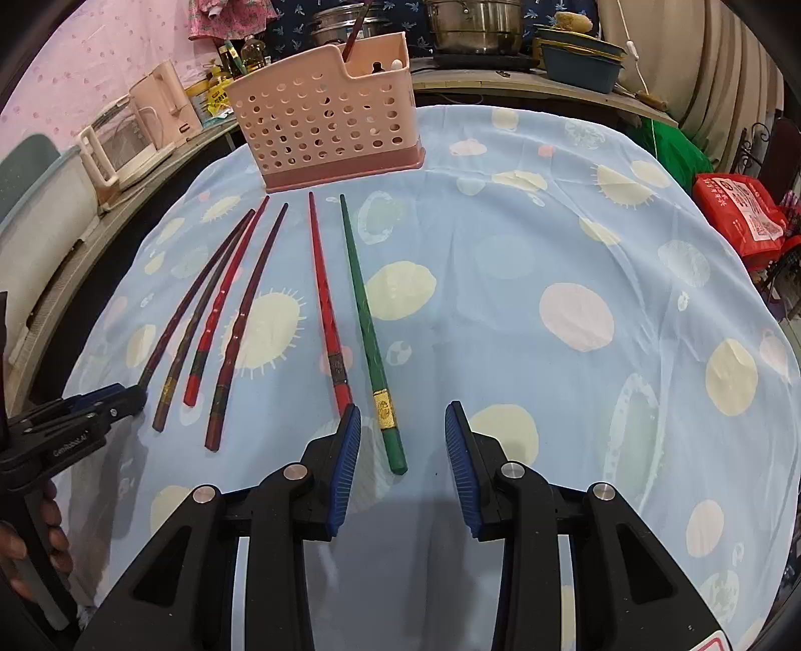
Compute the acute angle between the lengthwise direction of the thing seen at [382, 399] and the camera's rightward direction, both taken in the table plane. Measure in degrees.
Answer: around 78°
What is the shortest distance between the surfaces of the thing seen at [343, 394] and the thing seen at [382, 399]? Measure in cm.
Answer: around 1 centimeter
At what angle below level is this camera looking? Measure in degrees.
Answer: around 53°
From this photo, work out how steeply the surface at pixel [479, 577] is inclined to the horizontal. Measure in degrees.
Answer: around 0°
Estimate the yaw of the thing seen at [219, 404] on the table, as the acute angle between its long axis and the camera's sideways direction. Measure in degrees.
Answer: around 76°
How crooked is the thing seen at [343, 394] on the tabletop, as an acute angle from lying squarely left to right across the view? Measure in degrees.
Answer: around 78°
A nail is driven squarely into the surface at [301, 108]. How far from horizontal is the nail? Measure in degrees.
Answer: around 1°
